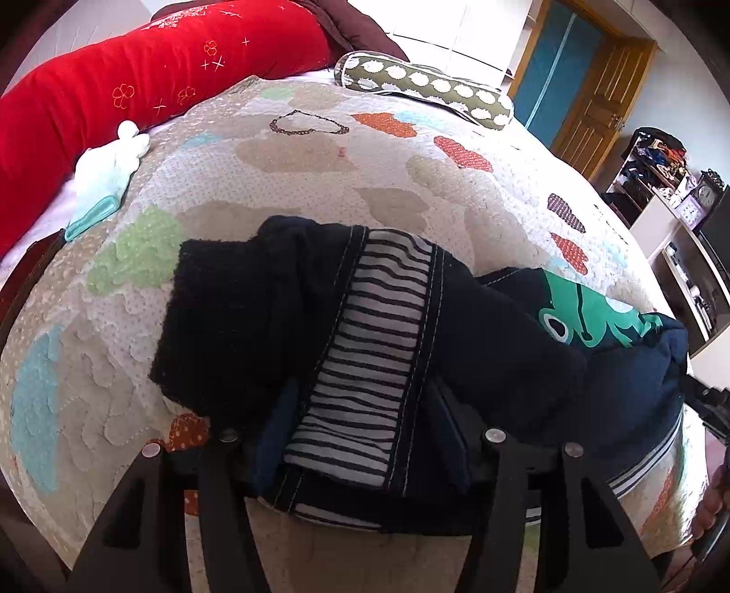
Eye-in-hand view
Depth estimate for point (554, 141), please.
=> 222.7 centimetres.
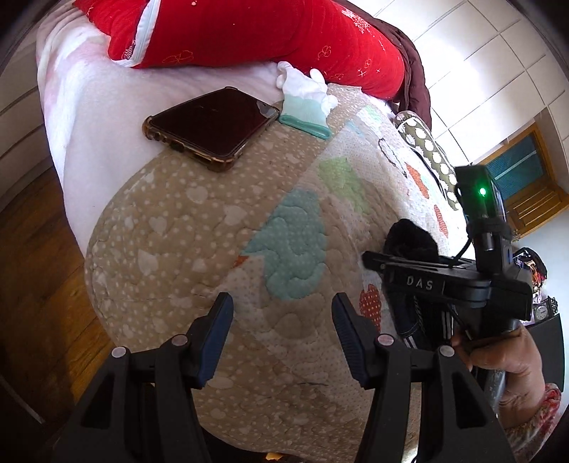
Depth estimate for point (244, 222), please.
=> 14.1 centimetres.
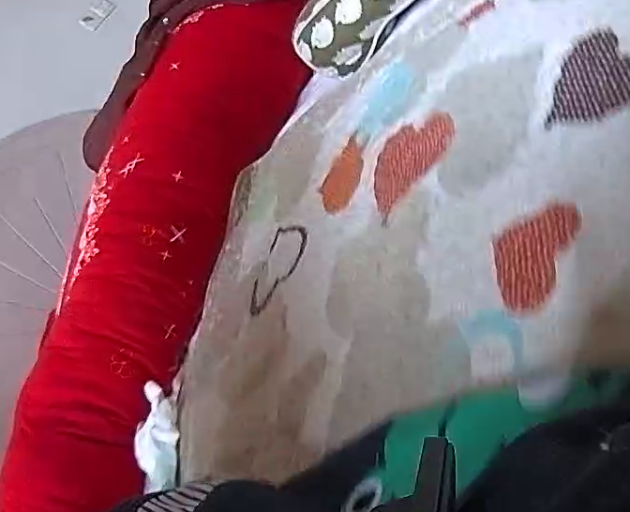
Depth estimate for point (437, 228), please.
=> 36.3 centimetres.
